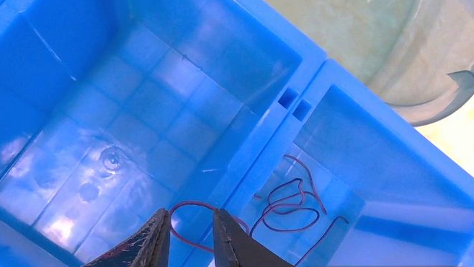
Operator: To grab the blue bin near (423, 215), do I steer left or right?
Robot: Right
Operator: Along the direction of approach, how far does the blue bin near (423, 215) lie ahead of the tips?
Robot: Approx. 43 mm
